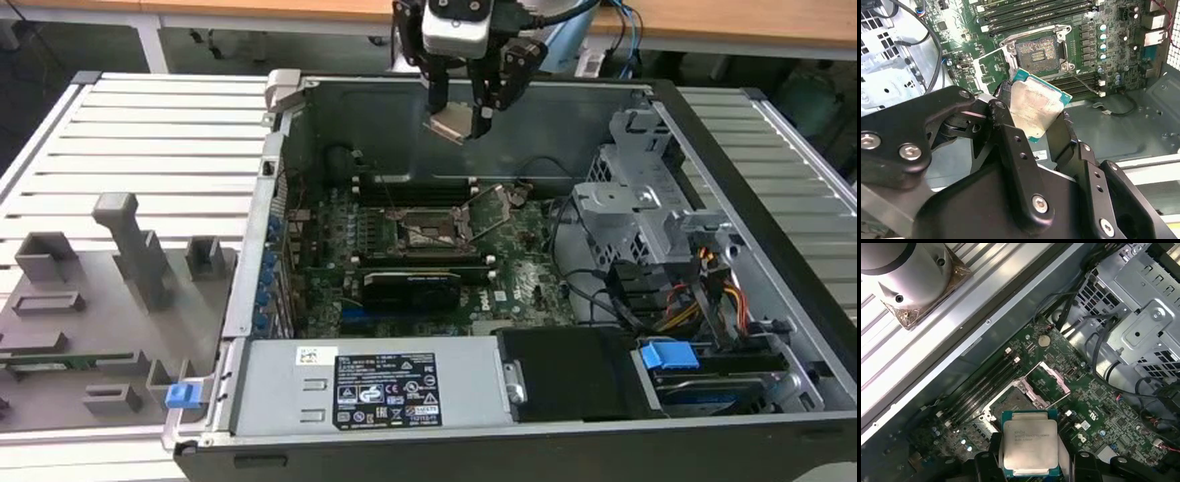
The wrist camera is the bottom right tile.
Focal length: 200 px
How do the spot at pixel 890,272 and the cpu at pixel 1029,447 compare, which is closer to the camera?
the cpu at pixel 1029,447
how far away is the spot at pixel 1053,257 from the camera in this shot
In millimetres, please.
183 millimetres
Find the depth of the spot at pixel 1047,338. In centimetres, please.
32.2 centimetres
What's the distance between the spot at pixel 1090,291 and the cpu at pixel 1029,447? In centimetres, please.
23.9 centimetres
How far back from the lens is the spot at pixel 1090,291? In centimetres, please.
28.9 centimetres
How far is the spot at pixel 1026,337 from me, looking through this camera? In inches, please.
12.9 inches
